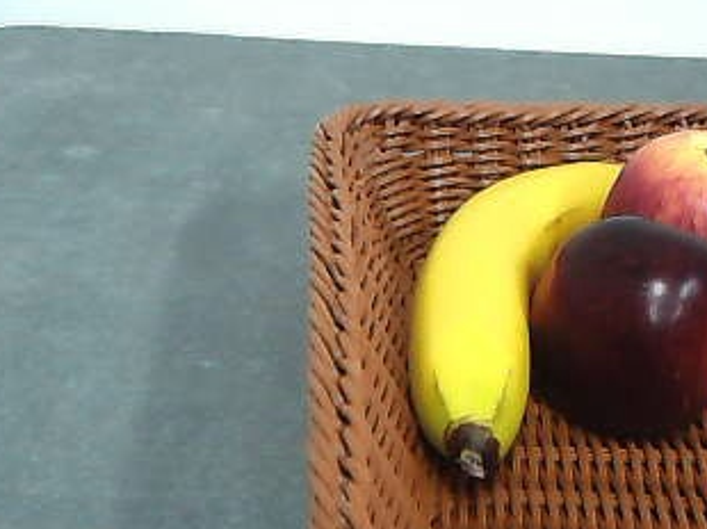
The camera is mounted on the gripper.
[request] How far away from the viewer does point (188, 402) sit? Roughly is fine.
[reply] It's roughly 35 centimetres from the lens.
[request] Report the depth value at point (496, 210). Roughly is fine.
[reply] That's 37 centimetres.
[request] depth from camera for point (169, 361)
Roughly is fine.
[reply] Approximately 37 centimetres.
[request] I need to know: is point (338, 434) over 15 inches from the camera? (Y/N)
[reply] N.
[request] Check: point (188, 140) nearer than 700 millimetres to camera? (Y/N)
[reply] Y.
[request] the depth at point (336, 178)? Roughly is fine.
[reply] Around 36 centimetres.
